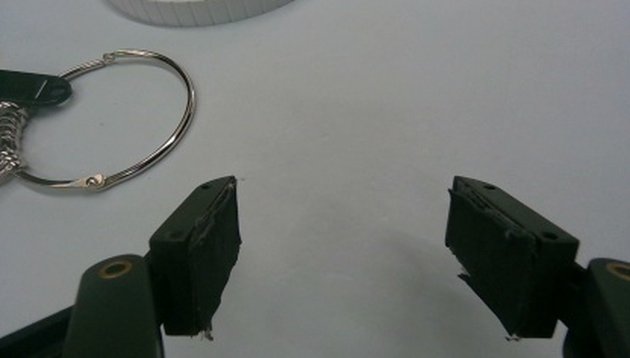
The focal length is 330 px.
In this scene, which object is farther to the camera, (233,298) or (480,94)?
(480,94)

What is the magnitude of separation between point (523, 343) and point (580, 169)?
79 millimetres

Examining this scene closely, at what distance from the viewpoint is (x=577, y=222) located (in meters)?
0.124

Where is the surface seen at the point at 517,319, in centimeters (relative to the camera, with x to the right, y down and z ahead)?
(4.2, 2.9, 6.9)

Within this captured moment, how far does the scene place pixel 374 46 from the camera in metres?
0.178

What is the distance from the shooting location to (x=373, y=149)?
0.144 metres

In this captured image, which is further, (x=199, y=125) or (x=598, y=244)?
(x=199, y=125)

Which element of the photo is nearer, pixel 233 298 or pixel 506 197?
pixel 506 197

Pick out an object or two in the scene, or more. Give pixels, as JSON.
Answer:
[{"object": "ring", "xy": [138, 111]}]

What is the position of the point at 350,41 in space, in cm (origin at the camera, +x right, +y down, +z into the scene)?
(2.0, -7.5, 18.1)

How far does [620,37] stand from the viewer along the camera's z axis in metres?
0.172

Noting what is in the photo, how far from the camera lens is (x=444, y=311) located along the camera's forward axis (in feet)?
0.360

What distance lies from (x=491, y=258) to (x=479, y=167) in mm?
71

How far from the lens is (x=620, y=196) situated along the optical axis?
0.128 metres

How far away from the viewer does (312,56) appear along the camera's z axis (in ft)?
0.578

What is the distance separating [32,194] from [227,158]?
0.281 ft

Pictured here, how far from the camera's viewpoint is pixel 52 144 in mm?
155

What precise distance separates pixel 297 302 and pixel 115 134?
0.386ft
